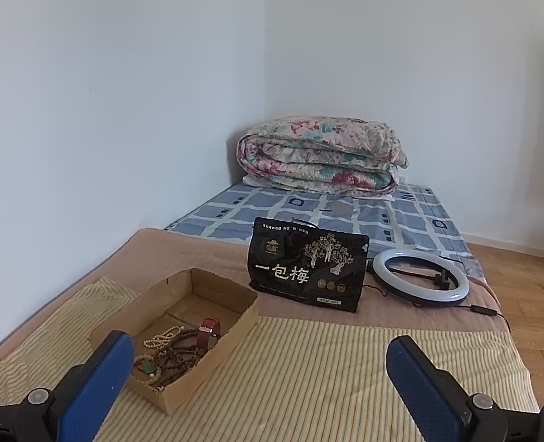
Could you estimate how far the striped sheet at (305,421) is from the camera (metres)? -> 0.342
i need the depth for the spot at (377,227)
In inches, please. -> 39.8
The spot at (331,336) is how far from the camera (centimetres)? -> 50.1
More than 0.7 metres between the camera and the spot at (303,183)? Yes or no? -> Yes.
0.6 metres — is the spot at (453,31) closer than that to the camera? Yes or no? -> No.
